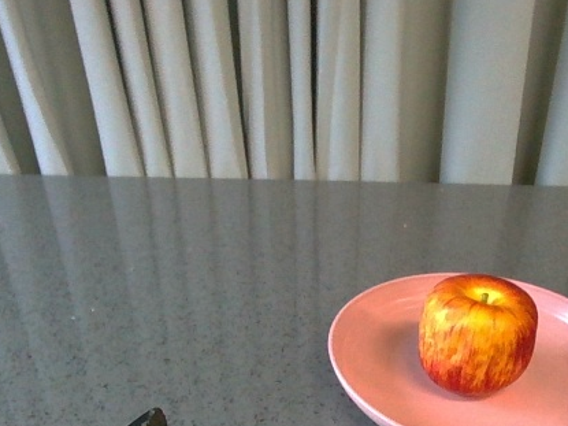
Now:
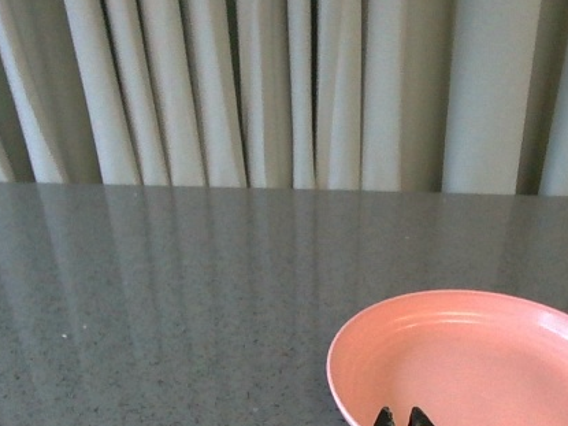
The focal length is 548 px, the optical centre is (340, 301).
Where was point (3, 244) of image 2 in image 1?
[11, 233]
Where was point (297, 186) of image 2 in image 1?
[298, 177]
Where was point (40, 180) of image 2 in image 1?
[45, 172]
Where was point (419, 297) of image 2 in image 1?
[416, 280]
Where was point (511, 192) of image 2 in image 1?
[507, 182]
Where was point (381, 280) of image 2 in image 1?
[379, 265]
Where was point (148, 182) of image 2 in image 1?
[151, 174]
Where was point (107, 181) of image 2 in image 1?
[111, 173]
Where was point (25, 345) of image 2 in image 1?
[35, 327]
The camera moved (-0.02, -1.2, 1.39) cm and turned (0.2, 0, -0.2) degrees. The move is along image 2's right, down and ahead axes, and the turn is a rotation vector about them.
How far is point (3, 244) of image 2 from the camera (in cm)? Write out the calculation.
Match in image 1: (11, 233)
Lens distortion: small
Corrected for the turn = (11, 233) rotated by (-0.2, 0, 0.2) degrees = (11, 234)
Parallax in y = 234 - 244 = -10 px
Pixels from centre = 234 - 301 = -67 px
Depth = (focal length × move down - pixels from centre × move ahead) / parallax = (548 × (-1.2) - (-67) × 1.39) / (-10) = (-657.6 - (-93.13)) / (-10) = -564.47 / (-10) = 56.4 cm
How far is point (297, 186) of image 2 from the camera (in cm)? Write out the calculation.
Match in image 1: (298, 177)
Lens distortion: small
Corrected for the turn = (298, 177) rotated by (-0.2, 0, 0.2) degrees = (298, 179)
Parallax in y = 179 - 186 = -7 px, too small to triangulate
Depth ≈ 73.1 cm
